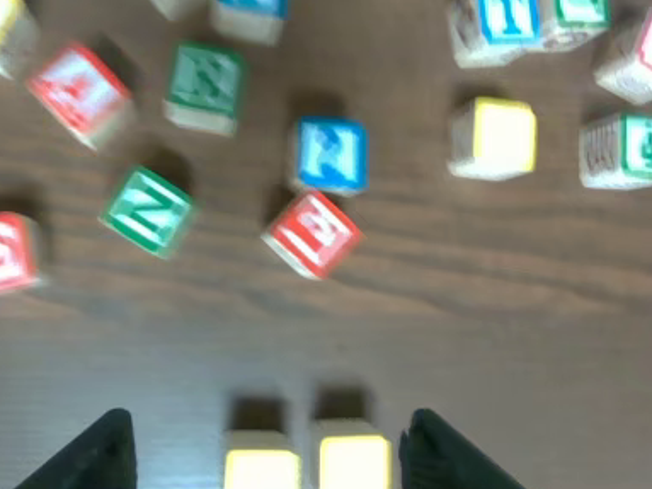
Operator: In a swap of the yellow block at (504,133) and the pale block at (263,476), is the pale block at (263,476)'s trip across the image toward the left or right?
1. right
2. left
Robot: 1
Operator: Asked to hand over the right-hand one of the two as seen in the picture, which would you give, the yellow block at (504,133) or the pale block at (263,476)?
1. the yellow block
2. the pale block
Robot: 1
